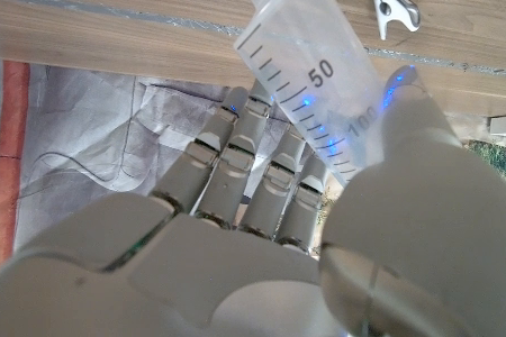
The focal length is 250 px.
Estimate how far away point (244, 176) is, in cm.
11.6
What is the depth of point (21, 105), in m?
0.485
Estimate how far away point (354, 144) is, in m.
0.119
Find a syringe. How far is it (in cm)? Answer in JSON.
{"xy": [313, 88], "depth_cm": 10.7}
